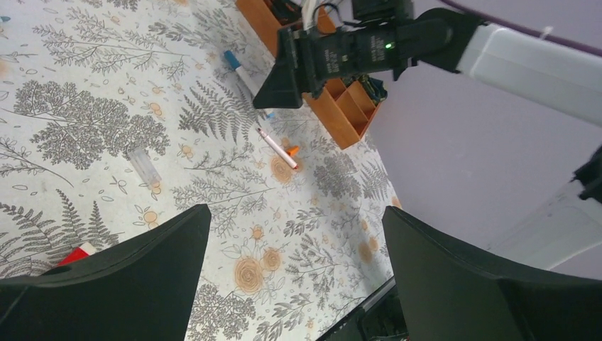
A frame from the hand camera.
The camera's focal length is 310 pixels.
Prompt: i need the depth for the spot at pixel (426,153)
Measure in meters.
Response: 0.769 m

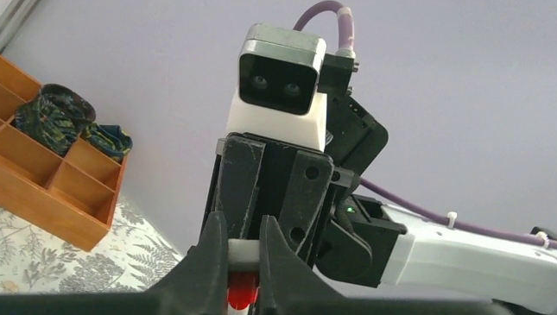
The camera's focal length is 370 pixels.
Prompt: i need the depth for the spot at pixel (228,73)
Measure in meters.
Response: 0.680 m

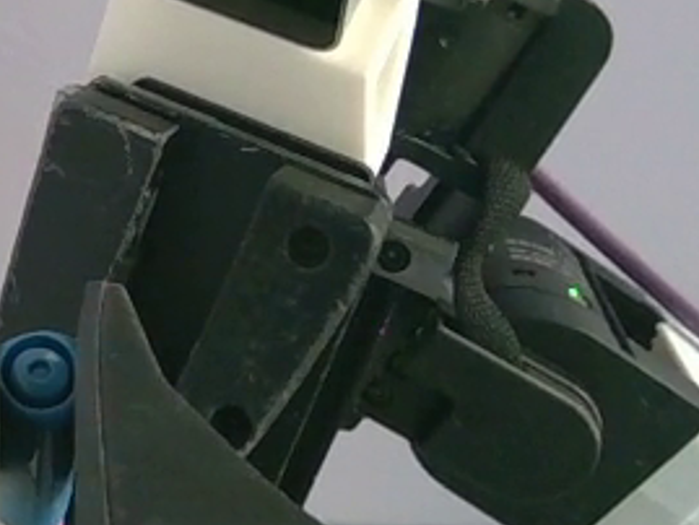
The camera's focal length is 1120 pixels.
Prompt: i need the depth for the spot at pixel (502,484)
Measure in meters.
Response: 0.294 m

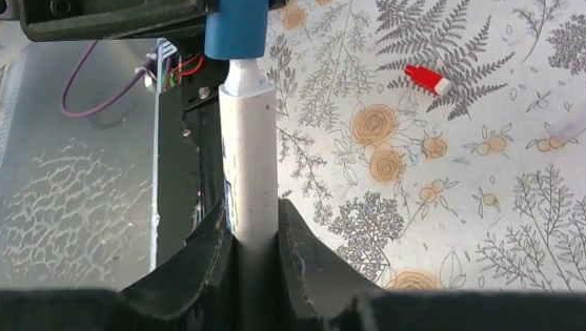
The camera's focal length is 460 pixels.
Prompt: i need the depth for the spot at pixel (247,220)
Measure in meters.
Response: 0.104 m

